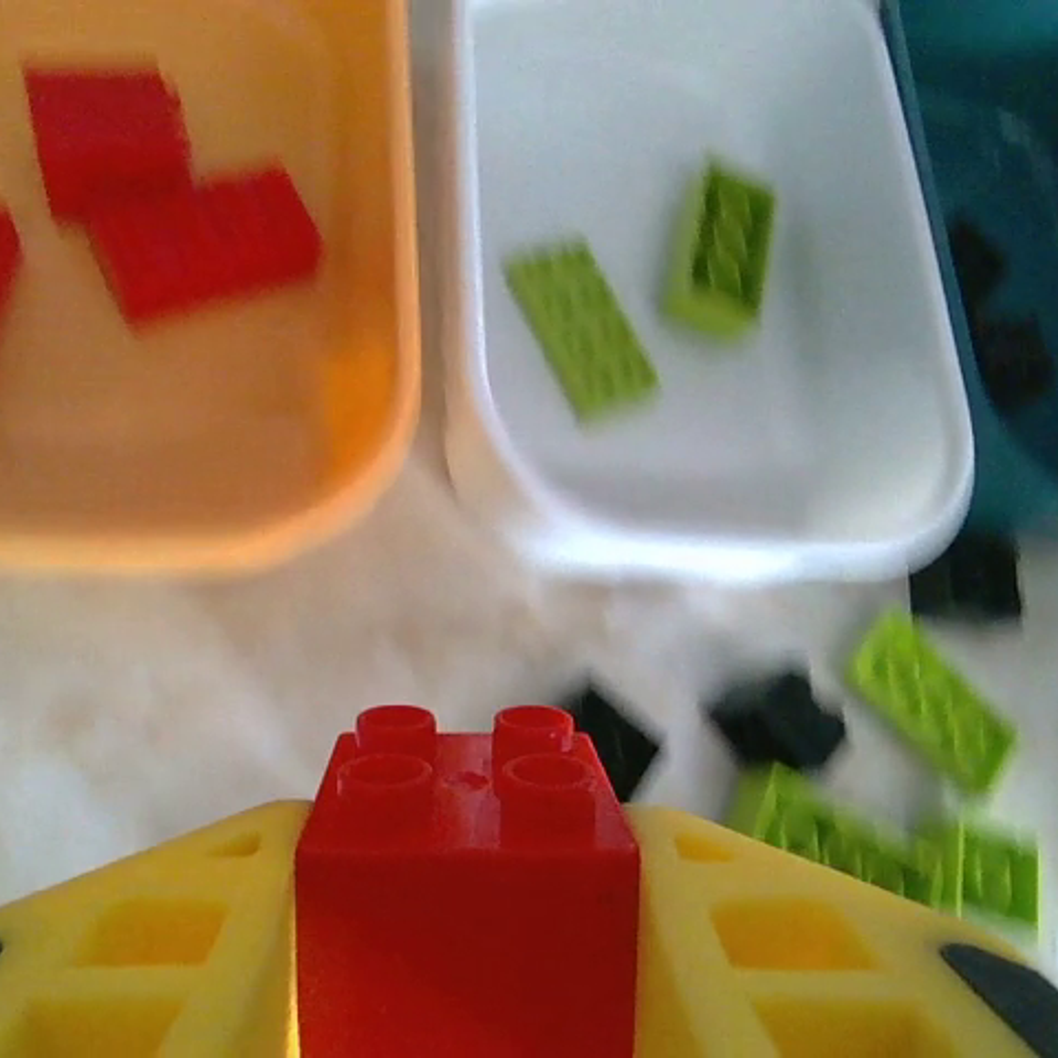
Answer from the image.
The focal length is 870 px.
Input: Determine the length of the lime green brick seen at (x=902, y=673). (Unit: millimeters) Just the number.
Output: 66
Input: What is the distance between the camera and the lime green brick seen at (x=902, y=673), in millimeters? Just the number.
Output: 301
